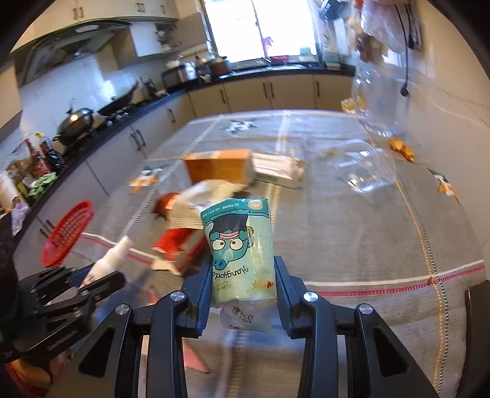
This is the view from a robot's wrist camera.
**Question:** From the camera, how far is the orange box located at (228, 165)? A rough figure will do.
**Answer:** 26 cm

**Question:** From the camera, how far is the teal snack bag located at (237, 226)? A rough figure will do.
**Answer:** 12 cm

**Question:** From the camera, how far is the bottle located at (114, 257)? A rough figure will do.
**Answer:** 16 cm

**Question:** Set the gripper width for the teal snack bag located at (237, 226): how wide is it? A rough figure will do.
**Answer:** 4 cm

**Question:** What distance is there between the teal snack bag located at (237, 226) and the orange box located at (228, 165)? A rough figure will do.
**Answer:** 16 cm

